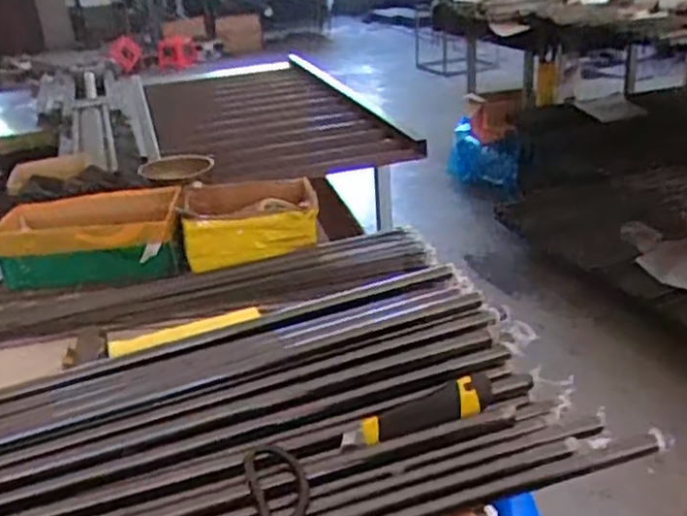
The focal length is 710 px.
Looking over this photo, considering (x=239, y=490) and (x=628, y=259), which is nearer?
(x=239, y=490)

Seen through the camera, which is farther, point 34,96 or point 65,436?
point 34,96

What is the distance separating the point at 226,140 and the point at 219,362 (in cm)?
123.0

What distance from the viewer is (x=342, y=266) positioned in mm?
1046

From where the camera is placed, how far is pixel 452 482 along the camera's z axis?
25.46 inches

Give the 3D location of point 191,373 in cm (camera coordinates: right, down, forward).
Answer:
(-15.6, 11.8, 72.6)

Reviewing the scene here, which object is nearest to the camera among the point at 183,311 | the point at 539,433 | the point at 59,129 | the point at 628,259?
the point at 539,433

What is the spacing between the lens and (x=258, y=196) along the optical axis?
1.19 m

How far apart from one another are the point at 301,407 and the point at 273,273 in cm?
35.7

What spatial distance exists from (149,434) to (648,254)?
7.137 feet

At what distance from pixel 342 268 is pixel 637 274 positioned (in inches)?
66.13

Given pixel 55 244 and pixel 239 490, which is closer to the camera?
pixel 239 490

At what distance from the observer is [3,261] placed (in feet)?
3.48

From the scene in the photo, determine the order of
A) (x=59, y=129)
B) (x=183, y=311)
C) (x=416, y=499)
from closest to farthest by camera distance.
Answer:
(x=416, y=499), (x=183, y=311), (x=59, y=129)

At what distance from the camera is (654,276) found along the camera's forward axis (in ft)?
7.77

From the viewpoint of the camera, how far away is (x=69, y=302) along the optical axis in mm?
1009

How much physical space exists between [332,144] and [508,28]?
4.148 feet

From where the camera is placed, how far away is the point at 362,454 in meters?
0.67

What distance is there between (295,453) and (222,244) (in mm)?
483

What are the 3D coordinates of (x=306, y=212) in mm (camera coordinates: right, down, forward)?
(-56, -68, 1066)

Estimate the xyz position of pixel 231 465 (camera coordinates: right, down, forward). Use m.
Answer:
(-0.104, 0.191, 0.657)

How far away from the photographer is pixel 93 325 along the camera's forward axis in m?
0.94

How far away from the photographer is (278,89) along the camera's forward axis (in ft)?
6.66
